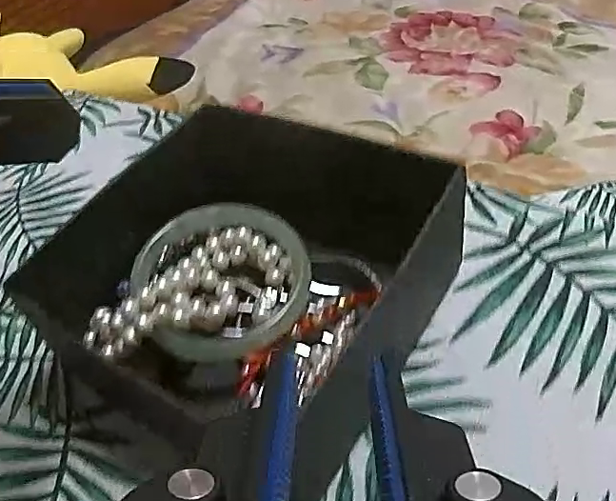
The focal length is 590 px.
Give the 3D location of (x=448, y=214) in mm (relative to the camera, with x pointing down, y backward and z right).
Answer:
(-12, -202, 49)

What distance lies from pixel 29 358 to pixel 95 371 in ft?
0.254

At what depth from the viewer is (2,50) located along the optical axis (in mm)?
653

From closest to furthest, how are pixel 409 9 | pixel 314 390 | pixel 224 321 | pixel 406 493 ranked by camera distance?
1. pixel 406 493
2. pixel 314 390
3. pixel 224 321
4. pixel 409 9

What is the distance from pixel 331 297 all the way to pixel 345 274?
0.013 metres

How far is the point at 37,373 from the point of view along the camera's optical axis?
0.239m

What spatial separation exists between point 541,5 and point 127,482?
1180mm

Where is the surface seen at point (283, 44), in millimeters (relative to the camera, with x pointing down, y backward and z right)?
(-385, -1053, -48)

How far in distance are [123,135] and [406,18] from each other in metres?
0.885

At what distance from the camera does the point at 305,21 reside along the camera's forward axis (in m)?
1.122

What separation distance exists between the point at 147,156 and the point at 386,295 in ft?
0.420

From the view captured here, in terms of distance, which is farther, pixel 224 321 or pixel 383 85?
pixel 383 85

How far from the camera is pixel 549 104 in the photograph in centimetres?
82.1

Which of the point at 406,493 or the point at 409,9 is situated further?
the point at 409,9

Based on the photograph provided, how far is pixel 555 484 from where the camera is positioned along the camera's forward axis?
0.173 meters

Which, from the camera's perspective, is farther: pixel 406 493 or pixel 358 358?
pixel 358 358

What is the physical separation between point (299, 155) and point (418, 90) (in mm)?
686

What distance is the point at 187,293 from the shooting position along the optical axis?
223 mm

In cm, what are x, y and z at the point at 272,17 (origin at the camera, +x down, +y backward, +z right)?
(-46.6, -111.5, -7.4)

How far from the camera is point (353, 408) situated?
0.181 meters

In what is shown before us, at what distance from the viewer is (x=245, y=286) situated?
23.1 cm

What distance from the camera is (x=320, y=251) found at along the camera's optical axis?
26.0 cm

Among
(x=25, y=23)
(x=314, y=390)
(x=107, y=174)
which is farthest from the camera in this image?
(x=25, y=23)
